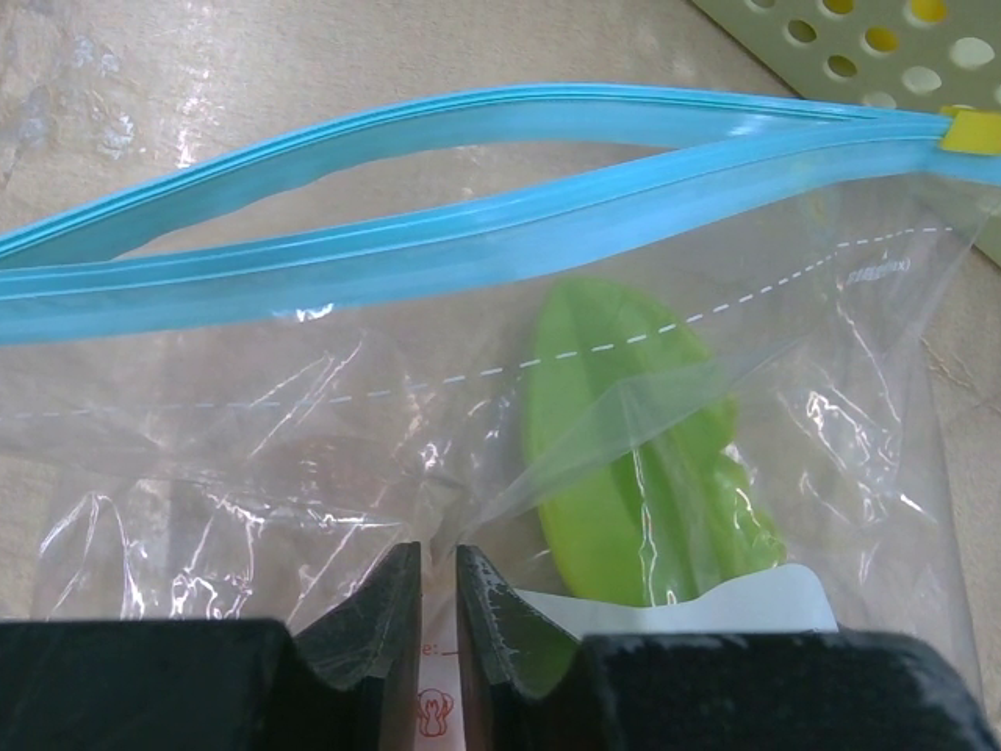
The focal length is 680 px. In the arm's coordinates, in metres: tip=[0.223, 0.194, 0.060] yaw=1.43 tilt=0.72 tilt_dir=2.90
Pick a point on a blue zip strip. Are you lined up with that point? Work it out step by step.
Blue zip strip: pixel (502, 238)
Where the gripper would land if lowered vertically: (421, 502)
Offset right in the picture ≈ 0.005 m
Offset up in the picture ≈ 0.056 m
Picture right, in the arm's axes = (cos(yaw), sin(yaw)) = (cos(1.43), sin(1.43)) = (0.140, 0.990)
Picture up, in the arm's axes = (-sin(yaw), cos(yaw)) = (-0.990, 0.140)
Move = offset right · picture right + offset up · picture up = 0.005 · (0.140, 0.990) + 0.056 · (-0.990, 0.140) = (-0.055, 0.013) m
Goal = tip + move = (0.223, 0.194) + (-0.055, 0.013) = (0.168, 0.207) m
Length of the move = √((-0.055)² + 0.013²) = 0.057 m
Lined up (within 0.02 m)? 0.057 ≥ 0.02, so no
